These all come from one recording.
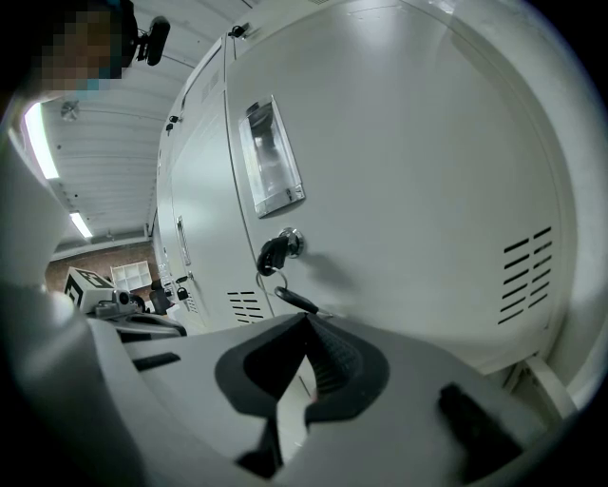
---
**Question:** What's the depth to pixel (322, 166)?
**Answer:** around 9.1 cm

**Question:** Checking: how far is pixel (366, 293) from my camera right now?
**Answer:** around 8.9 cm

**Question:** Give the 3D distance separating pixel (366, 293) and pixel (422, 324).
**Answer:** around 4.7 cm

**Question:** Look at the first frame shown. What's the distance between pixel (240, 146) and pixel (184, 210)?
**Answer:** around 20.2 cm

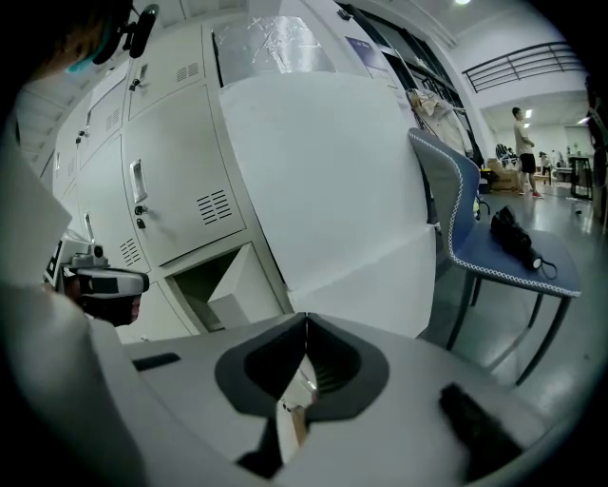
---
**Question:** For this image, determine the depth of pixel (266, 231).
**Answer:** around 28.8 cm

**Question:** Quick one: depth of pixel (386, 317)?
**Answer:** around 38.8 cm

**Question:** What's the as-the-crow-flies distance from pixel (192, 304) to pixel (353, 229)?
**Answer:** around 49.8 cm

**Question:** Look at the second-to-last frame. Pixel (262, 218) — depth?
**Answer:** around 13.3 cm

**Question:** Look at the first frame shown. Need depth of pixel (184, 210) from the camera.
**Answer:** around 23.7 cm

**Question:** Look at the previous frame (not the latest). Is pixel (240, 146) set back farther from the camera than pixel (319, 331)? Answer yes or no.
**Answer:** yes

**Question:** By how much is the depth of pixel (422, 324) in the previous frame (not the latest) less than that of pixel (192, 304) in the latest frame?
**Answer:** 26.3 cm

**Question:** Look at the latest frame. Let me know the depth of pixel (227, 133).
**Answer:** around 25.9 cm

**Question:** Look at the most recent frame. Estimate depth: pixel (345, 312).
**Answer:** around 33.3 cm

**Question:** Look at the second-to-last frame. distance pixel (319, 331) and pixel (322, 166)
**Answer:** around 11.0 cm

